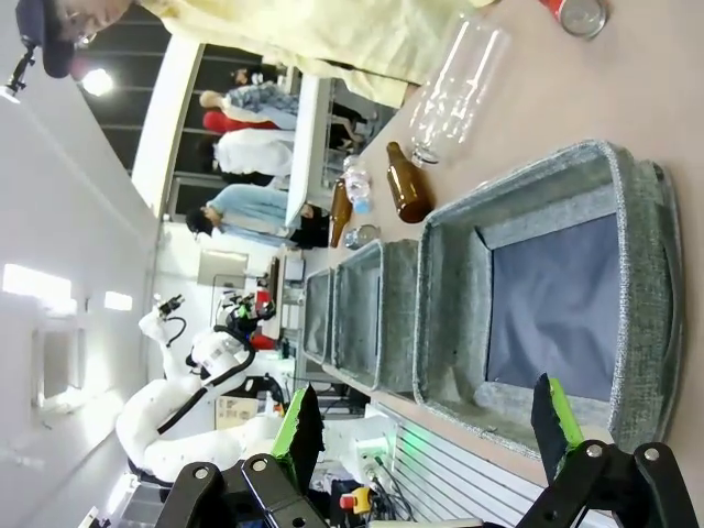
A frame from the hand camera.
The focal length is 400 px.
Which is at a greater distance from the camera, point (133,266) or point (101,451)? point (133,266)
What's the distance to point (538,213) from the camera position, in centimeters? 36.9 cm
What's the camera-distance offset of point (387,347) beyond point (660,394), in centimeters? 33.3 cm
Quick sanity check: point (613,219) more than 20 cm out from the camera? yes
